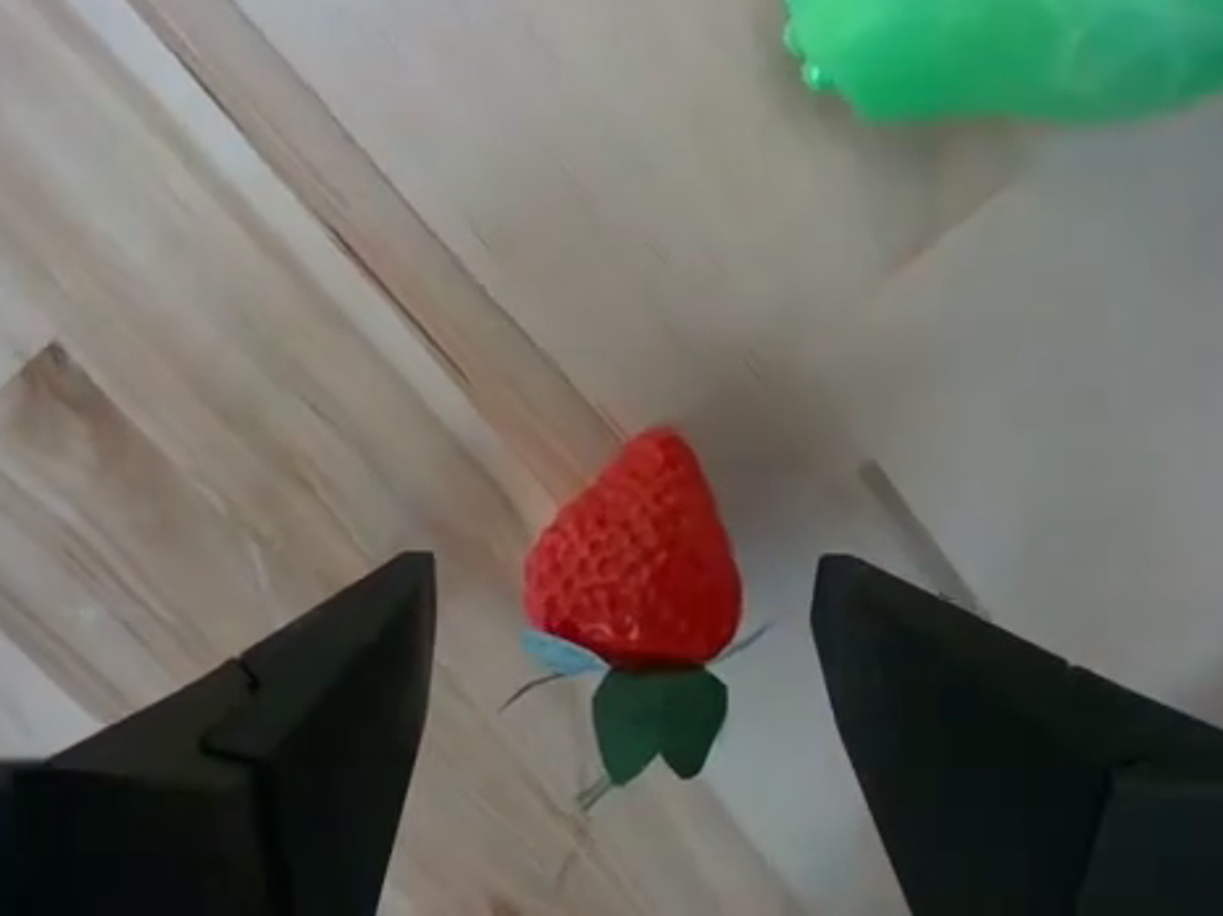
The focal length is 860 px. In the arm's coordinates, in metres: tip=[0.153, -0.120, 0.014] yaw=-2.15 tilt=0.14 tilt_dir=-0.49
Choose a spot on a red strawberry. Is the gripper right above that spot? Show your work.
Red strawberry: at (632, 577)
Spot straight below the gripper: (645, 596)
Gap right in the picture ≈ -0.001 m
Gap up in the picture ≈ 0.002 m
Picture right, in the arm's axes = (cos(yaw), sin(yaw)) = (cos(-2.15), sin(-2.15)) = (-0.547, -0.837)
Picture up, in the arm's axes = (-sin(yaw), cos(yaw)) = (0.837, -0.547)
Move = gap right × picture right + gap up × picture up = -0.001 × (-0.547, -0.837) + 0.002 × (0.837, -0.547) = (0.002, 0.000) m
New position = tip + move = (0.153, -0.120) + (0.002, 0.000) = (0.155, -0.120) m
Length of the move = √(0.002² + 0.000²) = 0.002 m
Lined up (within 0.02 m)? 0.002 < 0.02, so yes
